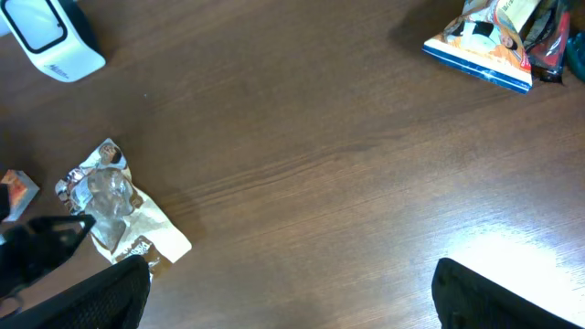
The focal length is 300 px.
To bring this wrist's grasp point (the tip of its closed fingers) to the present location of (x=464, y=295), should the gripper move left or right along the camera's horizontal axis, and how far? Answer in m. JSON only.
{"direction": "right", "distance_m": 0.047}

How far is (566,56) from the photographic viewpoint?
0.407m

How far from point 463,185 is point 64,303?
468 millimetres

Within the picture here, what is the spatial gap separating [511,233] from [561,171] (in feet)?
0.359

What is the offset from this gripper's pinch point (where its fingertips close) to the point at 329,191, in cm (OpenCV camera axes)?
(6.0, 0.7, 35.4)

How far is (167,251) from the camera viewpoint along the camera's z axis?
0.455m

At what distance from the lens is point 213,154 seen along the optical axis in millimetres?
475

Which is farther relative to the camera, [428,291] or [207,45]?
[207,45]

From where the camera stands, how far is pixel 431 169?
16.94 inches

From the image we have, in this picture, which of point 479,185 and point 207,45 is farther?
point 207,45

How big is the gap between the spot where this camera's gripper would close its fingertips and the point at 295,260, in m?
0.374

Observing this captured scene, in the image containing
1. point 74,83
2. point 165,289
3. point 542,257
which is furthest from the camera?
point 74,83

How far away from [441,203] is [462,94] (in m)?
0.161

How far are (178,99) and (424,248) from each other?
44.6 cm

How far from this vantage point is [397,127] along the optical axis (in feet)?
1.441

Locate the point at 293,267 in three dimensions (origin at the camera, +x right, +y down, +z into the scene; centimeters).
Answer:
(0.6, 15.8, 45.1)

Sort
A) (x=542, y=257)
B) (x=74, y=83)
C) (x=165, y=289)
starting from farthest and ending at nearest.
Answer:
(x=74, y=83)
(x=165, y=289)
(x=542, y=257)

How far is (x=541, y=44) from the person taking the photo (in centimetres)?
39.8

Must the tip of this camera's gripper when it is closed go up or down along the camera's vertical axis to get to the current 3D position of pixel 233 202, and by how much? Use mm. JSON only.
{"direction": "down", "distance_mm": 26}

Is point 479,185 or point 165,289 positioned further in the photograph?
point 165,289

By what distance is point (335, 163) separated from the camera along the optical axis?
1.473 feet

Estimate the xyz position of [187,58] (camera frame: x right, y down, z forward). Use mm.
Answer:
(-169, -173, 488)

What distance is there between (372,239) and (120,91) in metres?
0.478

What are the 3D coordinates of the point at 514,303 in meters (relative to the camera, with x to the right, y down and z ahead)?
(0.049, 0.031, 0.064)

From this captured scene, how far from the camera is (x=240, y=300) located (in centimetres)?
46.1

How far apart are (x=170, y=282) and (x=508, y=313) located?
505 millimetres

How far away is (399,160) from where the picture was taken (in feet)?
1.433
